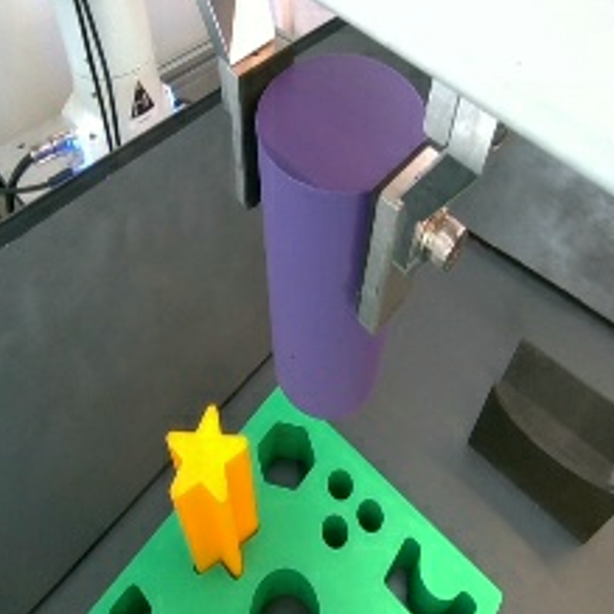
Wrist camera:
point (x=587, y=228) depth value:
55.8 cm
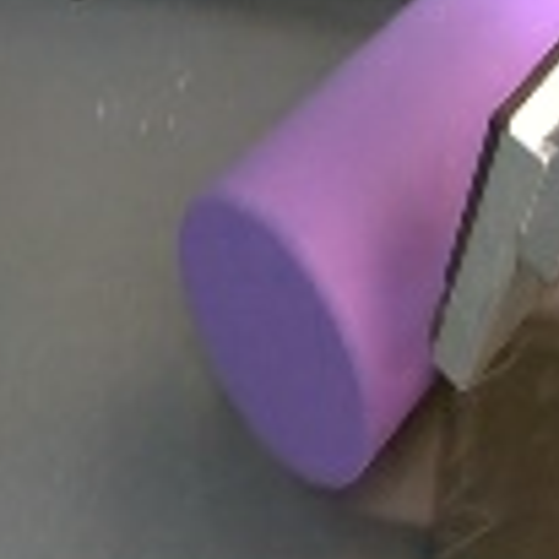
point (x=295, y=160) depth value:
15.1 cm
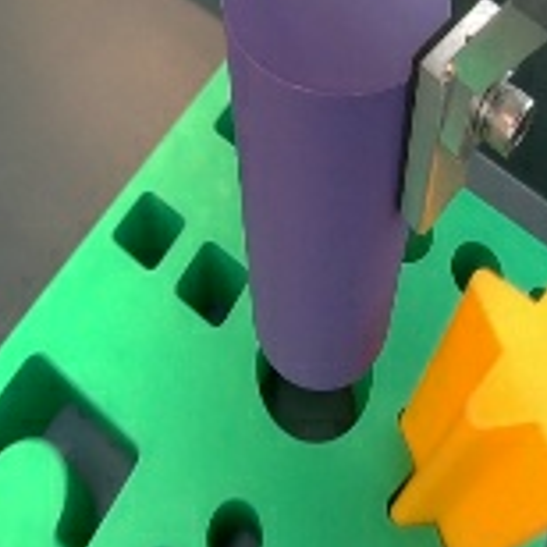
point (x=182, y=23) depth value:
39.7 cm
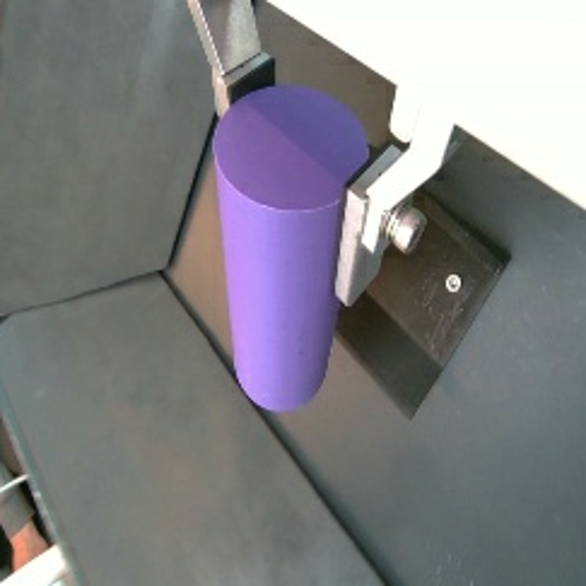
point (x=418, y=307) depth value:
29.5 cm
